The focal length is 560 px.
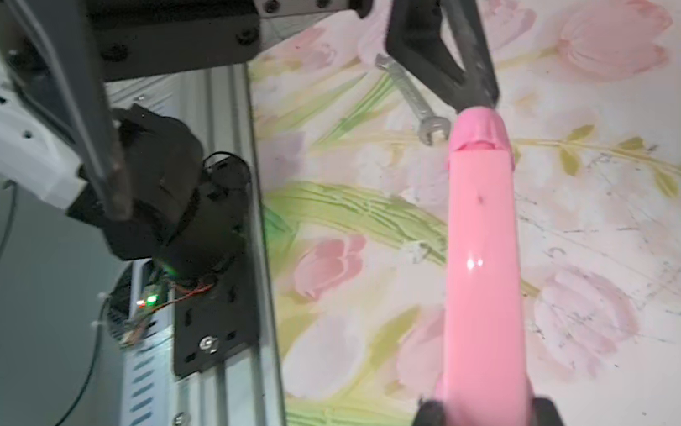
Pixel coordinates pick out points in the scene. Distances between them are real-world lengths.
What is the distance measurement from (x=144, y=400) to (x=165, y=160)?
0.180 m

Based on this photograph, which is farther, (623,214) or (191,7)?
(623,214)

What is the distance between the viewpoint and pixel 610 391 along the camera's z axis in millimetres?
352

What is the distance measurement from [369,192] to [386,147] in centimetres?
4.7

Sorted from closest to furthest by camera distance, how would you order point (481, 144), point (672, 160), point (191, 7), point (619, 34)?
point (481, 144)
point (191, 7)
point (672, 160)
point (619, 34)

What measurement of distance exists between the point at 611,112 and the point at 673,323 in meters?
0.176

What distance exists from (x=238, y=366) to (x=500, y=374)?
0.427 metres

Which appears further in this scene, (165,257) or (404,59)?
(165,257)

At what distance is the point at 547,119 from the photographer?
1.543 feet

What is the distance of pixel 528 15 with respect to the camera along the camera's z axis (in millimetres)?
540

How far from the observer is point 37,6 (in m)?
0.137

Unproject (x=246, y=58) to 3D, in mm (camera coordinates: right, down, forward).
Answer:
(-32, -52, 210)

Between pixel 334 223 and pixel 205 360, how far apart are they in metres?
0.138

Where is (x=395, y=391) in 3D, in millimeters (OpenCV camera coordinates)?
(43, 115, 426)

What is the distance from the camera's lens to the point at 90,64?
13.7 cm

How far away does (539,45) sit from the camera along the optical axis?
516mm

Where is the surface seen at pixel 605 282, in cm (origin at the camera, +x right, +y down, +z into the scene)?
(18.8, 4.8, 38.2)

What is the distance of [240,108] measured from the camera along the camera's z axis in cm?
67.1

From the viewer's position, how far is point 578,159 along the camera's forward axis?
0.437 metres

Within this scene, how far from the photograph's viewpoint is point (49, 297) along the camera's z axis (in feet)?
2.125

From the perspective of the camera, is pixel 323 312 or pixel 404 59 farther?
pixel 323 312

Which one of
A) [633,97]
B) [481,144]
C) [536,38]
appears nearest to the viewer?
[481,144]

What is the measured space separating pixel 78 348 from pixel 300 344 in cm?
22.1
